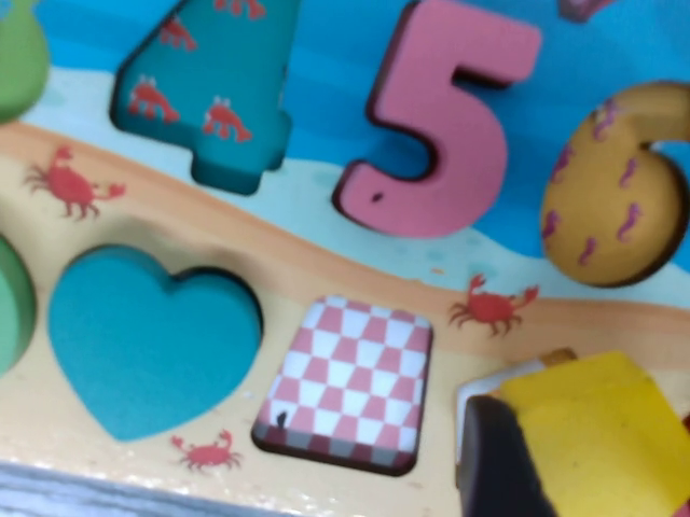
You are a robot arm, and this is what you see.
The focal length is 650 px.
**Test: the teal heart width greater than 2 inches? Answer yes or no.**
No

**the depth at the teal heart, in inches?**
3.7

